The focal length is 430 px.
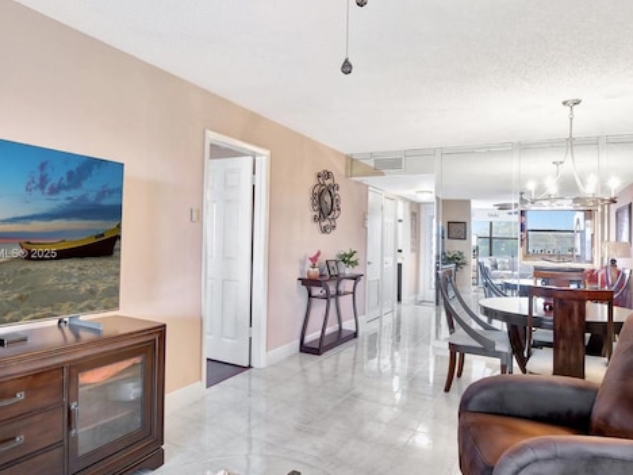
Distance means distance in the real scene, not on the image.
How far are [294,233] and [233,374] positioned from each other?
160cm

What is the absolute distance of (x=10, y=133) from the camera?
221 cm

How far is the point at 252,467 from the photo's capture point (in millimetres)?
1801

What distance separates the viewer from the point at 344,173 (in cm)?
584

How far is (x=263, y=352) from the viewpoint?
13.7 feet

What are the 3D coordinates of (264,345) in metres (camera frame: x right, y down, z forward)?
(-0.51, 1.07, 4.19)

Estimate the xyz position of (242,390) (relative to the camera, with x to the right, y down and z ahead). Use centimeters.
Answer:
(-62, 129, 355)

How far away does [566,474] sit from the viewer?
51.6 inches

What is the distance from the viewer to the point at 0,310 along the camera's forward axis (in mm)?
2027

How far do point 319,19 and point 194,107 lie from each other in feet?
4.57

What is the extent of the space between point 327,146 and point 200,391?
330 cm

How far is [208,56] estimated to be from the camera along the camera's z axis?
9.45 feet

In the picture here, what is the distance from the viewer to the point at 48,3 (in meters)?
2.28

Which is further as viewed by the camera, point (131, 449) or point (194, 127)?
point (194, 127)

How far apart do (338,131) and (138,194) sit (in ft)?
8.21

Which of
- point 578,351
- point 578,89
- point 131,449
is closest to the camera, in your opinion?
point 131,449

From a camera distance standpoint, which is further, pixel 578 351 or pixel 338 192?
pixel 338 192

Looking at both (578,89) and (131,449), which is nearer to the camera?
(131,449)

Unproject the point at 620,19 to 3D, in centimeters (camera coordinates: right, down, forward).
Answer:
(162, -116, 233)

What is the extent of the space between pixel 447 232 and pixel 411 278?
1236 mm

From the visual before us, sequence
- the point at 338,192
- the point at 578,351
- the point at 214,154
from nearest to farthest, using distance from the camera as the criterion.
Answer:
the point at 578,351, the point at 214,154, the point at 338,192

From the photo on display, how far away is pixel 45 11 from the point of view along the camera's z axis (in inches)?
92.8

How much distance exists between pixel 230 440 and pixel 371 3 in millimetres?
2623
